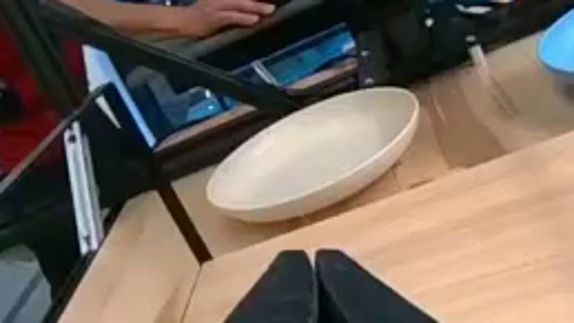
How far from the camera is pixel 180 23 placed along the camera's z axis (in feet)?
3.586

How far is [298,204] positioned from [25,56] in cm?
38.3

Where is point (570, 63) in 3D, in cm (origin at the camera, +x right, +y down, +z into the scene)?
(22.1, -7.7, 57.6)

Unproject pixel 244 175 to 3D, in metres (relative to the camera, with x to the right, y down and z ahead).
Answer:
(-0.040, 0.013, 0.676)

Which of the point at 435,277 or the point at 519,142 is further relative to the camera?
the point at 519,142

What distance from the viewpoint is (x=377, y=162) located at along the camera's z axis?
550mm

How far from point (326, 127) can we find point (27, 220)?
1.313 feet

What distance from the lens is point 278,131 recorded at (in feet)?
2.340

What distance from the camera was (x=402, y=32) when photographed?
73.5 centimetres

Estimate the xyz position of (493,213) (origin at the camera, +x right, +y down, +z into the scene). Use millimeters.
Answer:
(106, 27, 381)

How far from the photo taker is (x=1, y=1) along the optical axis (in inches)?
28.70

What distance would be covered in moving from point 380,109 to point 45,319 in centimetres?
35.3

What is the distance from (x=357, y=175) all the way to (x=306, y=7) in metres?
0.572

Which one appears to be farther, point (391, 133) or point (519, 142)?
point (391, 133)

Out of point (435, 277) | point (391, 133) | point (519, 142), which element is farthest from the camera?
point (391, 133)

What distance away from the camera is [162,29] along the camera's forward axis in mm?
1084

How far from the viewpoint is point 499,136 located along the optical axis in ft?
1.838

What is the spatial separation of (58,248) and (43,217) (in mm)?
42

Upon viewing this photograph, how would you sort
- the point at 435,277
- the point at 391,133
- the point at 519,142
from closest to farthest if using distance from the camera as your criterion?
1. the point at 435,277
2. the point at 519,142
3. the point at 391,133

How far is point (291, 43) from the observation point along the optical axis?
109.9cm

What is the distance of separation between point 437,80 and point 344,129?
11.6cm

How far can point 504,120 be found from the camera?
0.580m
